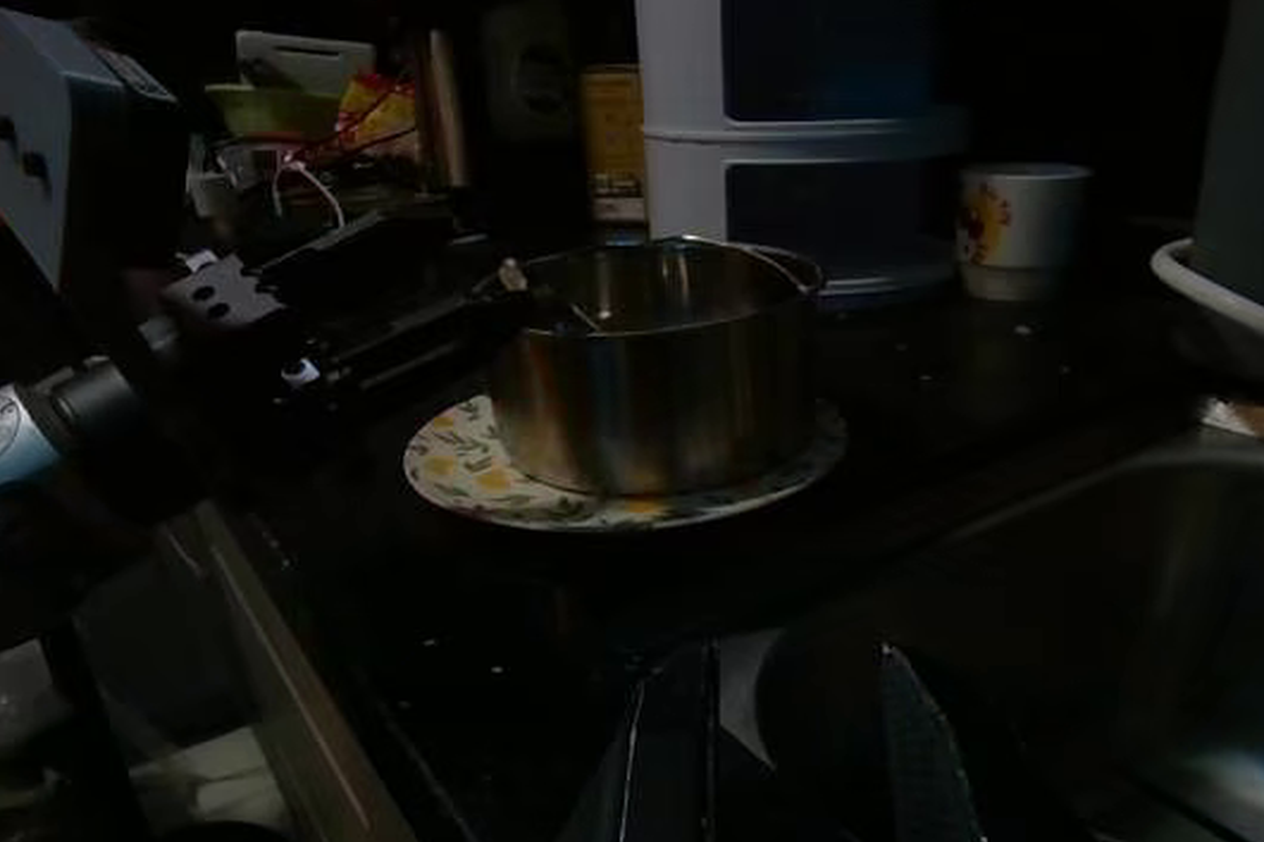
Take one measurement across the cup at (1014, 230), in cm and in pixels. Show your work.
Real span ≈ 7.8 cm
Opposite edges: (957, 225), (1073, 236)
Span in pixels = √((1073 - 957)² + (236 - 225)²) = 117 px
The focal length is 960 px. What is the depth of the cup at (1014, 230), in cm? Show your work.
Depth = focal length × real span / span in pixels = 960 × 7.8 / 117 = 64.0 cm
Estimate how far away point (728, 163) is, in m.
0.622
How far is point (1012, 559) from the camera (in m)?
0.454
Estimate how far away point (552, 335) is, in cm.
35.1
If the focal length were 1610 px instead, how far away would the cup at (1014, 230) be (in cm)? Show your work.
Depth = focal length × real span / span in pixels = 1610 × 7.8 / 117 = 107.3 cm
